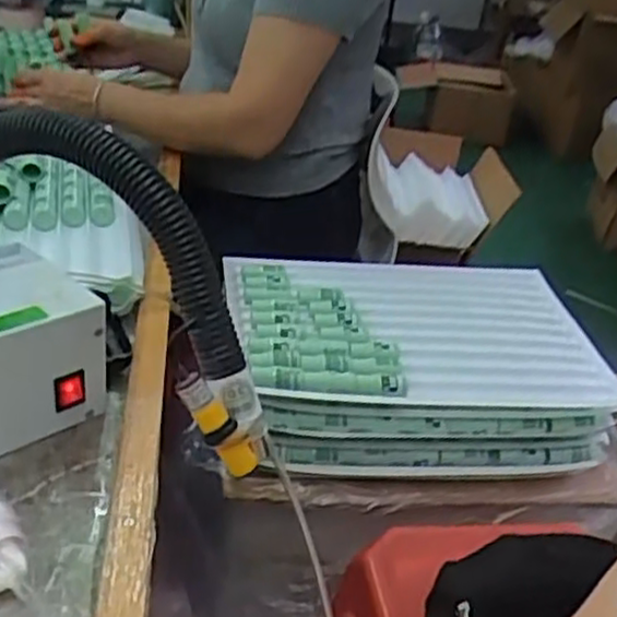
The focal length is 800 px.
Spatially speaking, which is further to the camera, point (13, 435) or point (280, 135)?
point (280, 135)

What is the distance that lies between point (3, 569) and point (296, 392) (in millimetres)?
426

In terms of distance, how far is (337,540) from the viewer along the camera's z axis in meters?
0.944

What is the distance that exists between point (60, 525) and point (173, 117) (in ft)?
2.257

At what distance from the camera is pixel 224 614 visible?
1007 millimetres

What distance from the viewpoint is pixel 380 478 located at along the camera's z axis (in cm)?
92.4

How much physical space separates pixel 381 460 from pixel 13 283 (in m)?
0.476

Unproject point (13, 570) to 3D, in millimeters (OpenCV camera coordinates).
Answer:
(-173, 154, 462)

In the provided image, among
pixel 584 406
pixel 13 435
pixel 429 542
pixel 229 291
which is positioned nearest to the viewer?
pixel 13 435

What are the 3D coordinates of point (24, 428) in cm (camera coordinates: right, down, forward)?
(-21.6, 9.1, 60.3)

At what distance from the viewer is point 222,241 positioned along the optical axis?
1366mm

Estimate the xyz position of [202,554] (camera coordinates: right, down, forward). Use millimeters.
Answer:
(-127, 294, 945)

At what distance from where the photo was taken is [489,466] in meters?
0.941

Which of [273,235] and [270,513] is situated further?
[273,235]

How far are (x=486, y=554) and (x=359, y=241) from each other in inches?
34.37

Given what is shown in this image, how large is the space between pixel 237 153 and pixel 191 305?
0.736 m

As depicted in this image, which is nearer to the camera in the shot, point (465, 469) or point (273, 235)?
point (465, 469)

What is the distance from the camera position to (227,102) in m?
1.077

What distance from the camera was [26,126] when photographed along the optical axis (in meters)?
0.497

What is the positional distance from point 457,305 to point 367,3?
42.6cm

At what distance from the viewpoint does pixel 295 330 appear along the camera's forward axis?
928mm

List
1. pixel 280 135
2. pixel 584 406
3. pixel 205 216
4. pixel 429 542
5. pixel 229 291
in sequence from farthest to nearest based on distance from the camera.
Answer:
1. pixel 205 216
2. pixel 280 135
3. pixel 229 291
4. pixel 584 406
5. pixel 429 542

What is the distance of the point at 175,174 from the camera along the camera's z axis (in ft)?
3.926
